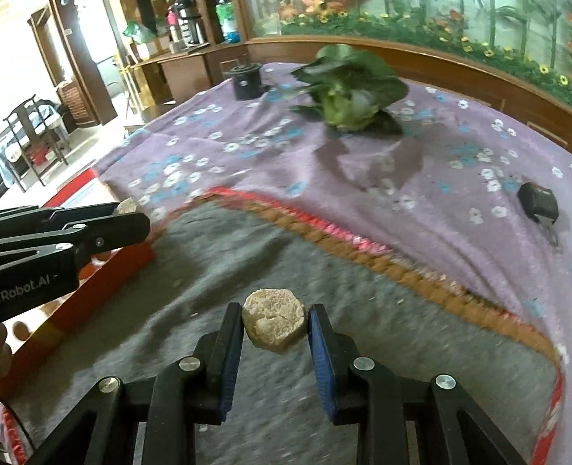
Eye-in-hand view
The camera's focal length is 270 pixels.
Measured from the camera, the spot at pixel column 175, row 140 is 16 inches away.
A straight line from the spot at pixel column 121, row 349 to the spot at pixel column 175, row 140 would be 13 inches long.
When the spot at pixel column 367, row 427 and the spot at pixel column 289, row 50 are compared by camera distance, the farther is the spot at pixel column 289, row 50.
Relative to the camera, the spot at pixel column 228, row 453 sits at a depth of 5 inches.
The direct distance between the spot at pixel column 134, row 228 and the spot at pixel column 367, row 427 works out to 6 inches.
The distance from the camera to the spot at pixel column 121, row 349 is 7 inches.
Relative to the camera, the spot at pixel column 134, row 228 sits at a depth of 5 inches.
